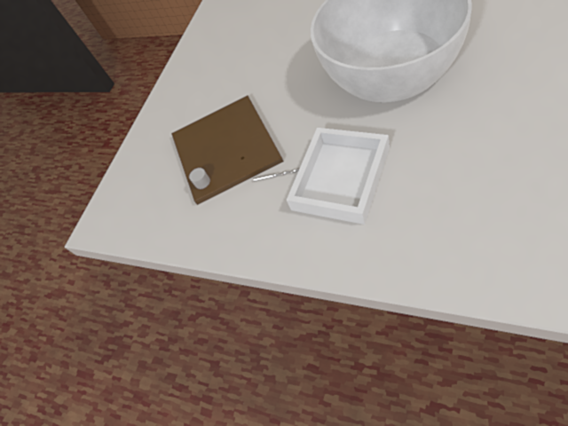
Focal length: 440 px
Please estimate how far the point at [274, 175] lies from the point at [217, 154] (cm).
9.8 cm
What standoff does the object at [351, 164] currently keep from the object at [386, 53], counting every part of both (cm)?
5.8 cm
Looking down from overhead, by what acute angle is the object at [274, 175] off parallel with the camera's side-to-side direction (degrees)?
4 deg
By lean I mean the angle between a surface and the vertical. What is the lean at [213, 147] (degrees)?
90 deg
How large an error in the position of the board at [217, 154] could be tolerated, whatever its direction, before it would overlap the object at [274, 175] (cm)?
0.5 cm
